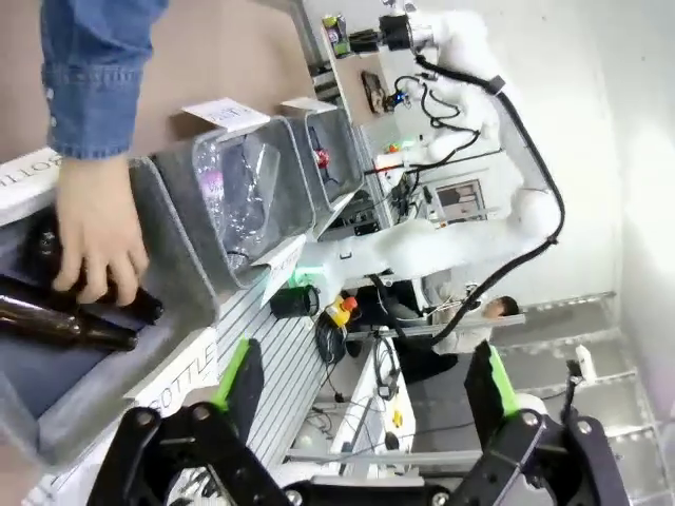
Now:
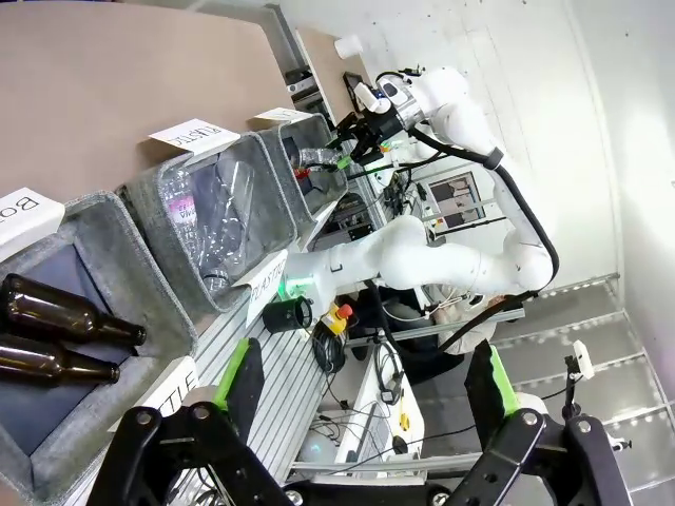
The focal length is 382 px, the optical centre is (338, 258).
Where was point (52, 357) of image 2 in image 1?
[71, 318]
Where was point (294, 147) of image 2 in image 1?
[315, 137]
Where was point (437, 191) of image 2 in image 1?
[443, 195]
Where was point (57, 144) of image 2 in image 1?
hidden
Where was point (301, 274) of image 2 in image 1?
[311, 263]
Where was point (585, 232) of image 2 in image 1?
[586, 248]
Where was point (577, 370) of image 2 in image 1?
[578, 373]
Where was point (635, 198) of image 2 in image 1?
[638, 219]
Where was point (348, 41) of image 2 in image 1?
hidden
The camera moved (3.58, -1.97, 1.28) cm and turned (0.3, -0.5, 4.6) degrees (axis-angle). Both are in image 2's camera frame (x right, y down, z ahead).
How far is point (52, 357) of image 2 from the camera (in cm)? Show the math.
Match in image 1: (71, 318)
Lens distortion: too large to triangulate
Depth by eye ≈ 30.9 cm
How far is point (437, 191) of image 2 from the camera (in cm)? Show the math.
Match in image 1: (443, 195)
Lens distortion: small
Corrected for the turn = (443, 195) rotated by (-0.3, 0.5, -4.6) degrees = (441, 189)
Shift in x = 441 − 437 = 4 px, too small to triangulate
Depth by eye ≈ 288.2 cm
